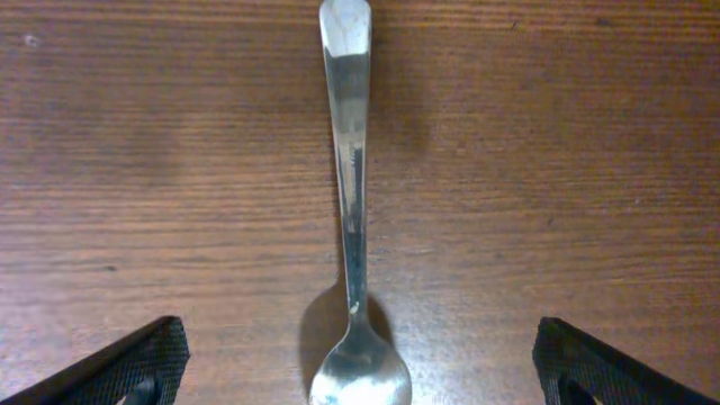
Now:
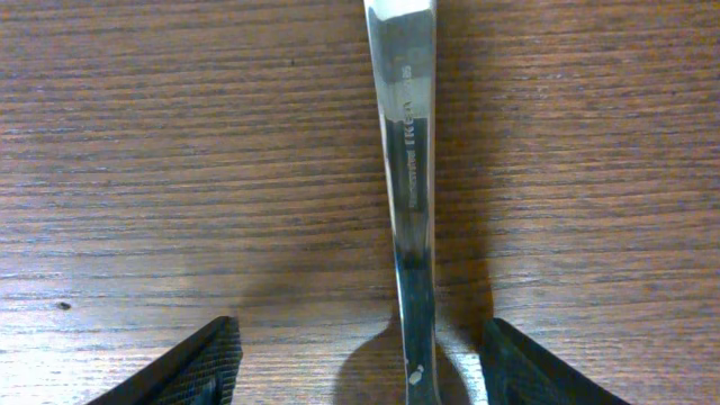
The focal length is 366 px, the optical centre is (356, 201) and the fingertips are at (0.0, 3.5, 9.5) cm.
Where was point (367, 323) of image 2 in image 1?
[323, 279]
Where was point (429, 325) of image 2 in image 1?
[362, 275]
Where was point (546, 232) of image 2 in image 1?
[436, 221]
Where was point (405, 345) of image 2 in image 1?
[348, 290]
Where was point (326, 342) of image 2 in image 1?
[296, 293]
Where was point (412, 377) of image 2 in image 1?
[352, 309]
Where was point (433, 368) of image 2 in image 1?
[365, 303]
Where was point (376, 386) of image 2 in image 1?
[329, 322]
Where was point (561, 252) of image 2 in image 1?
[446, 234]
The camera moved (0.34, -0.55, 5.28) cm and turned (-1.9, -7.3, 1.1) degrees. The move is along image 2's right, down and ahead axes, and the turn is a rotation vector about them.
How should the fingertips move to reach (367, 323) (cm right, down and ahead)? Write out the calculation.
Match in image 1: (323, 279)
Lens distortion: small
Corrected for the turn = (323, 279) rotated by (1.9, 7.3, -1.1) degrees = (371, 266)
Shift in y = 266 − 323 = -57 px
Pixels from centre = 266 − 201 = 65 px
Depth = (focal length × move down − pixels from centre × move ahead) / shift = (366 × (-0.55) − 65 × 5.28) / (-57) = (-201.3 − 343.2) / (-57) = -544.5 / (-57) = 9.6 cm
Right of the camera = (x − centre x) × depth / focal length = (367 − 356) × 9.6 / 366 = 0.3 cm
Down from the camera = (y − centre y) × depth / focal length = (323 − 201) × 9.6 / 366 = 3.2 cm
From the fingertips = (right, down, depth) − fingertips = (0.3, 3.2, 9.6) − (0.0, 3.5, 9.5) = (0.3, -0.3, 0.1) cm
Between the fingers? yes
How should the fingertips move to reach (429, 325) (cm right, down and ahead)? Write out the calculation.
Match in image 1: (362, 275)
Lens distortion: small
Corrected for the turn = (362, 275) rotated by (1.9, 7.3, -1.1) degrees = (410, 263)
Shift in y = 263 − 325 = -62 px
Pixels from centre = 263 − 201 = 62 px
Depth = (focal length × move down − pixels from centre × move ahead) / shift = (366 × (-0.55) − 62 × 5.28) / (-62) = (-201.3 − 327.36) / (-62) = -528.66 / (-62) = 8.5 cm
Right of the camera = (x − centre x) × depth / focal length = (429 − 356) × 8.5 / 366 = 1.7 cm
Down from the camera = (y − centre y) × depth / focal length = (325 − 201) × 8.5 / 366 = 2.9 cm
From the fingertips = (right, down, depth) − fingertips = (1.7, 2.9, 8.5) − (0.0, 3.5, 9.5) = (1.7, -0.6, -1.0) cm
Between the fingers? yes
